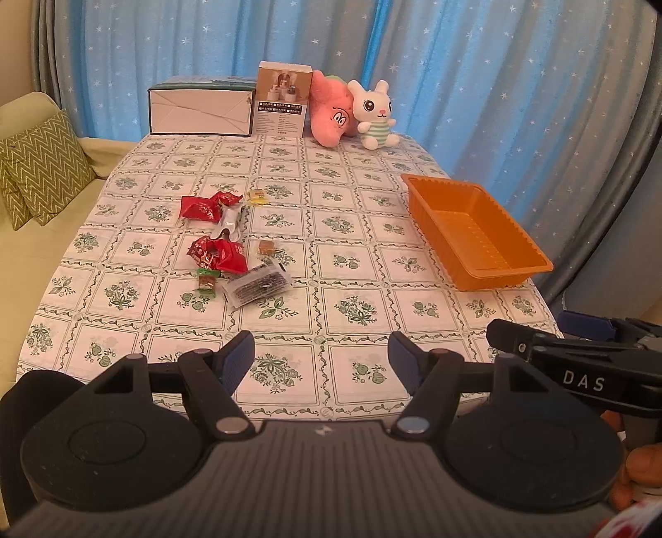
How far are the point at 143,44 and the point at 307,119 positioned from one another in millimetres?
790

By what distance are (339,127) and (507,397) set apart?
78.1 cm

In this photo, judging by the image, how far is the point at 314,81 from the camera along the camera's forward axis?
2.229 ft

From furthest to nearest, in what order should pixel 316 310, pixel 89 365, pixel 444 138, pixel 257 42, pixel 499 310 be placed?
1. pixel 444 138
2. pixel 257 42
3. pixel 499 310
4. pixel 316 310
5. pixel 89 365

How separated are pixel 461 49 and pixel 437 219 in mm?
755

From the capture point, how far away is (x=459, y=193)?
60.1cm

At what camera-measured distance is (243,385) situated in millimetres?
290

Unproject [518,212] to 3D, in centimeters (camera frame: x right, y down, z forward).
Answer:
(85.3, -21.5, 114.7)

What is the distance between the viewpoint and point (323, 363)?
12.78 inches

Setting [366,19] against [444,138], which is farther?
[444,138]

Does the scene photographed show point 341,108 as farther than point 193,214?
Yes

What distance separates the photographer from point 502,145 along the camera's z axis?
91.9 centimetres

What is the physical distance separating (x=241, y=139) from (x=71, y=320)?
57.2 centimetres

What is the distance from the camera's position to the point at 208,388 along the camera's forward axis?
7.3cm

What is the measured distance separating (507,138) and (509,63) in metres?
0.28

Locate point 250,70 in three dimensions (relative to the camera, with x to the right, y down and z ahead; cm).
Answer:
(-25.6, -67.9, 92.4)

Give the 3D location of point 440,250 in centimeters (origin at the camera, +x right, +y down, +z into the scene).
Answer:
(19.1, -1.8, 48.0)

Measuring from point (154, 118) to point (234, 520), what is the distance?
83.6cm

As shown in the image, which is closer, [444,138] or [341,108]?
[341,108]

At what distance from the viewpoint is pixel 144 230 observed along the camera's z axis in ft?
1.38

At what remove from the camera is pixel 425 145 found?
1.03 meters

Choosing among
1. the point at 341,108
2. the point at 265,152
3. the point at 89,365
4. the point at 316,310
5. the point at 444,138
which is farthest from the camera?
the point at 444,138

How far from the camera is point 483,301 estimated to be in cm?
43.7
